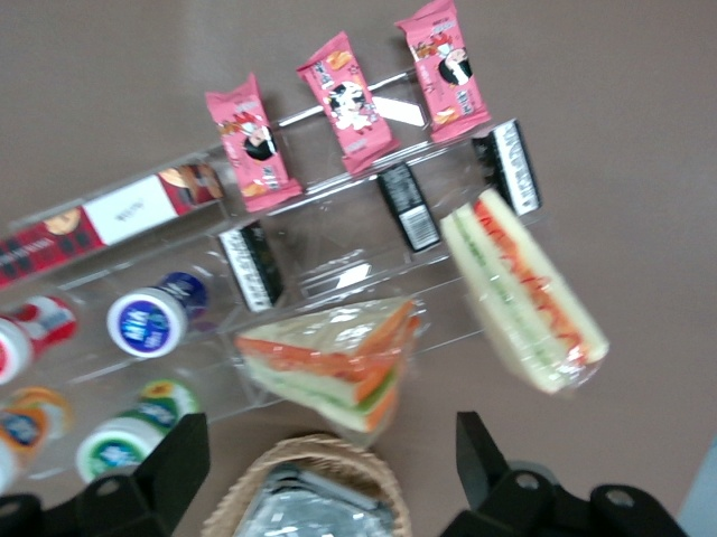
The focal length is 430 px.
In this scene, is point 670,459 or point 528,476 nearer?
point 528,476

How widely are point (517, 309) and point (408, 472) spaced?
366 millimetres

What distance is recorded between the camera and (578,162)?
48.0 centimetres

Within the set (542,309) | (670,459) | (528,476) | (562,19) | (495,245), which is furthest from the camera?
(670,459)

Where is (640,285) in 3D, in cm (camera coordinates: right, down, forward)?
(33.0, 2.0, 51.0)

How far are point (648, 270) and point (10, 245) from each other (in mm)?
669

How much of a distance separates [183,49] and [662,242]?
57.9cm

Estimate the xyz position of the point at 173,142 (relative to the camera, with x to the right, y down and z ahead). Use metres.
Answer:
(-0.211, -0.140, 0.476)

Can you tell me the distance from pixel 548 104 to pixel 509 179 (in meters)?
0.185

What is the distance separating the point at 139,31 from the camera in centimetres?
45.1

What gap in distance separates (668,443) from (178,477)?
0.647 meters

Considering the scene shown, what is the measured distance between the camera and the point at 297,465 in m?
0.498

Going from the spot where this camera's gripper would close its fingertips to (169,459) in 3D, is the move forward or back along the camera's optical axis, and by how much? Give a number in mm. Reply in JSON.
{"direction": "back", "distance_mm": 40}

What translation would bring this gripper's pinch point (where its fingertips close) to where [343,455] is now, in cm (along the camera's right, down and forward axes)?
(-1.4, 16.7, 35.2)

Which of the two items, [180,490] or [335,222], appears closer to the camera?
[180,490]

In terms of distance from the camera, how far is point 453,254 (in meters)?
0.329

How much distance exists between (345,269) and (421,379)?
0.169 metres

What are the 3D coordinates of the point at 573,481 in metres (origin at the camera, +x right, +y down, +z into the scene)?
(0.278, 0.283, 0.568)

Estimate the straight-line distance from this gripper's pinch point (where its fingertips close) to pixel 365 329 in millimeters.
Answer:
148

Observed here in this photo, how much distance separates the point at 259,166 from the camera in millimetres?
419

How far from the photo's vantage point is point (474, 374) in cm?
53.5

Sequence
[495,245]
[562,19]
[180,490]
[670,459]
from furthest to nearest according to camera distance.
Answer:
[670,459], [562,19], [495,245], [180,490]

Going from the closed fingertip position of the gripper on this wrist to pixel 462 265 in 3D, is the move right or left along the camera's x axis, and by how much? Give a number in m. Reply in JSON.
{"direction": "right", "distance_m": 0.083}

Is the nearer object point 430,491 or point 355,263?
point 355,263

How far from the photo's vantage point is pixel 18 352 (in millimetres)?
354

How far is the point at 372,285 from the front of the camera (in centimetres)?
50.9

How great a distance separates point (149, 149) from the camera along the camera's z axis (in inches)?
18.78
